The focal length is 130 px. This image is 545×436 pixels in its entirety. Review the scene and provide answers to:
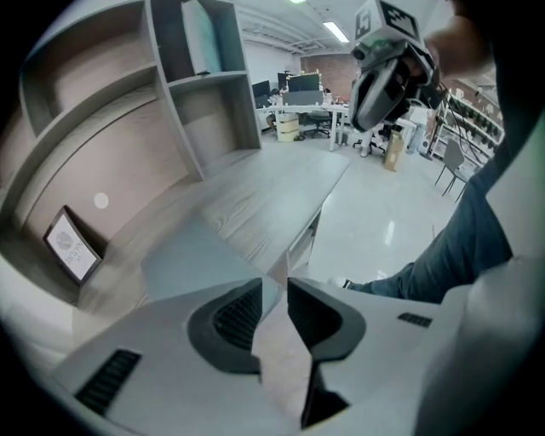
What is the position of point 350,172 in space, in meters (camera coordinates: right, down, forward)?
(1.059, -0.607, 1.572)

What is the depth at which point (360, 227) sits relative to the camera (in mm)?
987

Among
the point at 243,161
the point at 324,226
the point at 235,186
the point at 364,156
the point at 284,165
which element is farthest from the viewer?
the point at 364,156

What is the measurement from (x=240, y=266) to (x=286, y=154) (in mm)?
374

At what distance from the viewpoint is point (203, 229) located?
0.699 ft

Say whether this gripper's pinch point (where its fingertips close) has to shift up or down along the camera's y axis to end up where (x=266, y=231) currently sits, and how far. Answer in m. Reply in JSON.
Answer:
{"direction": "up", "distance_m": 0.029}

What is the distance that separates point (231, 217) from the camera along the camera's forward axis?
23.4 centimetres

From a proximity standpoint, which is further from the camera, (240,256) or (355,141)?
(355,141)

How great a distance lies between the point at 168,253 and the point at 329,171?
0.395 meters

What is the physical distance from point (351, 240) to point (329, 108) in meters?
2.021

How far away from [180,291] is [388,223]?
1.467 meters

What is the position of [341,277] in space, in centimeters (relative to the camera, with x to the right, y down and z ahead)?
(43.7, 39.3, 72.2)

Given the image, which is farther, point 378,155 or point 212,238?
point 378,155

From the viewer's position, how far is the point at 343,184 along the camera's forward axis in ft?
4.620

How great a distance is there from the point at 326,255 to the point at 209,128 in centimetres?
100.2

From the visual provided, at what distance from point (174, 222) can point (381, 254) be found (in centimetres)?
122.2

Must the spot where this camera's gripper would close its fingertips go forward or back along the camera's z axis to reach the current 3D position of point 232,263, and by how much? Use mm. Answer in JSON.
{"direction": "forward", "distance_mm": 55}

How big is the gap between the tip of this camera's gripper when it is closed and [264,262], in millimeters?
63

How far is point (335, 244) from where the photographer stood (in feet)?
3.027

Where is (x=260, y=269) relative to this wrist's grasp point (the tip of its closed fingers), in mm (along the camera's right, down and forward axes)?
(-26, 18, 53)

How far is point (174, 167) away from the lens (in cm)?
36.4

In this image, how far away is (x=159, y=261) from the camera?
0.176 metres

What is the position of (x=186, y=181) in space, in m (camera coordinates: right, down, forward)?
(-0.294, -0.115, 0.372)

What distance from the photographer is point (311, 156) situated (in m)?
0.374

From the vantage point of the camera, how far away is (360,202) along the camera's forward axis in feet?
3.889

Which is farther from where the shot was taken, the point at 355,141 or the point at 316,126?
the point at 316,126

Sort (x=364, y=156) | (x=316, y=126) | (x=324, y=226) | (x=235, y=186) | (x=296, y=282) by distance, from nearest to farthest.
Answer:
1. (x=296, y=282)
2. (x=235, y=186)
3. (x=324, y=226)
4. (x=364, y=156)
5. (x=316, y=126)
